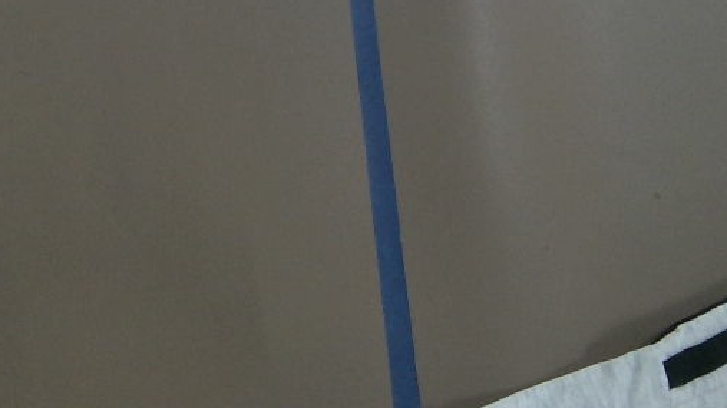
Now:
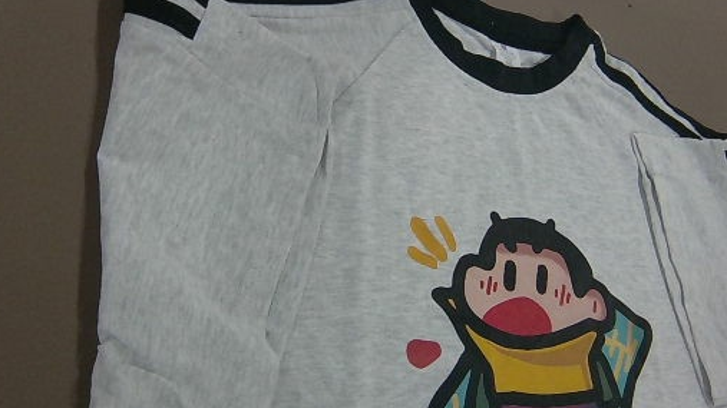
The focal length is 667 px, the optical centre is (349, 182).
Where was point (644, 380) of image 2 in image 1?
out of view
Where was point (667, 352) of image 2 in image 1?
out of view
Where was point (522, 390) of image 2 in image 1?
out of view
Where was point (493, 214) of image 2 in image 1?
out of view
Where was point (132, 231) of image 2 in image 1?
out of view
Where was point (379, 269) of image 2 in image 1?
out of view
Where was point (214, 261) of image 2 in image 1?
out of view
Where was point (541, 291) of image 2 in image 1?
out of view
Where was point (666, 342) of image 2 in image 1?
out of view
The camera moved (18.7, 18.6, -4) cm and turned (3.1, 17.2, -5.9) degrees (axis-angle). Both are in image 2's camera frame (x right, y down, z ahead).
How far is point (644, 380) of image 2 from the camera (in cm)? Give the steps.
Same point in image 1: out of view, so can't triangulate
Estimated depth ≈ 45.6 cm
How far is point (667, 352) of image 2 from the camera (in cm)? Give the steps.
Same point in image 1: out of view, so can't triangulate
Estimated depth ≈ 47.7 cm
